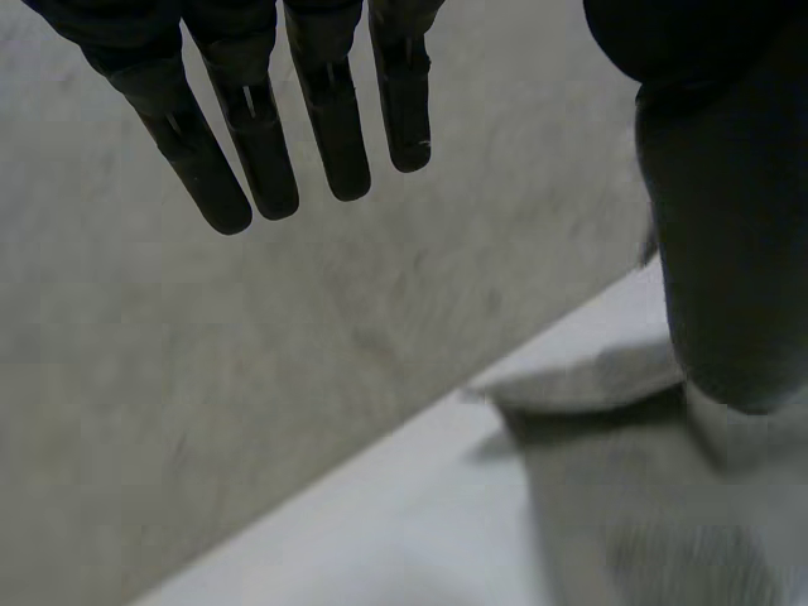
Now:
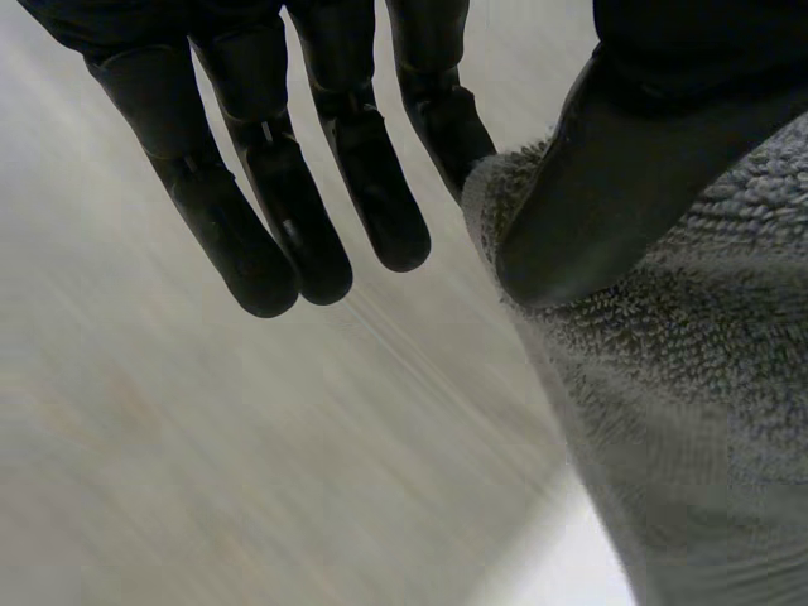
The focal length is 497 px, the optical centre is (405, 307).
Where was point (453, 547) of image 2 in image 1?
[259, 417]
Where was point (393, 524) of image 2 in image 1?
[207, 378]
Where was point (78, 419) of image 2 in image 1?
out of view
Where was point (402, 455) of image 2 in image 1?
[240, 318]
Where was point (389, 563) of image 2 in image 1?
[190, 411]
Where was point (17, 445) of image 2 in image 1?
out of view
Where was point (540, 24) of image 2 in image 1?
out of view
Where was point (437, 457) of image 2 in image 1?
[274, 333]
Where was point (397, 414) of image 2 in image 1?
[249, 280]
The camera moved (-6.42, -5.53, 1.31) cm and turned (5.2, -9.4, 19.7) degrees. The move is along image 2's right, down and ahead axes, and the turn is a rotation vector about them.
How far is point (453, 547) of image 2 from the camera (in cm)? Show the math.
Match in image 1: (259, 417)
Lens distortion: small
With the camera's turn undone = (259, 417) rotated by (-5.2, 9.4, -19.7) degrees = (393, 490)
Parallax in x = 393 - 453 = -60 px
Pixels from centre = 393 - 405 = -12 px
Depth = (focal length * move right - pixels from centre * move ahead) / parallax = (497 * (-6.42) - (-12) * 1.31) / (-60) = (-3190.74 - (-15.72)) / (-60) = -3175.02 / (-60) = 52.9 cm
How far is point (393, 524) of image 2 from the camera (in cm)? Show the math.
Match in image 1: (207, 378)
Lens distortion: small
With the camera's turn undone = (207, 378) rotated by (-5.2, 9.4, -19.7) degrees = (333, 468)
Parallax in x = 333 - 393 = -60 px
Pixels from centre = 333 - 405 = -72 px
Depth = (focal length * move right - pixels from centre * move ahead) / parallax = (497 * (-6.42) - (-72) * 1.31) / (-60) = (-3190.74 - (-94.32)) / (-60) = -3096.42 / (-60) = 51.6 cm
